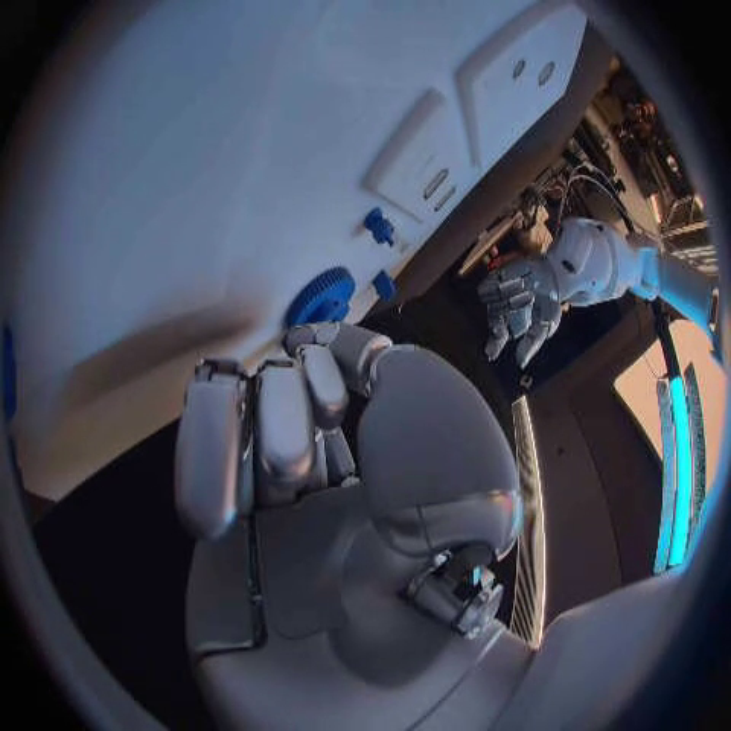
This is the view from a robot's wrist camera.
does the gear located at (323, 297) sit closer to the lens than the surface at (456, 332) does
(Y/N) Y
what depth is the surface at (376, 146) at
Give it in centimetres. 7.3
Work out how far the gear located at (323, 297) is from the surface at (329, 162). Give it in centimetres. 7.8
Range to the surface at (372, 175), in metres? 0.086
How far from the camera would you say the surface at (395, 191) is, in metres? 0.100
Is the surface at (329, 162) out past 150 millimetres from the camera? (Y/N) N
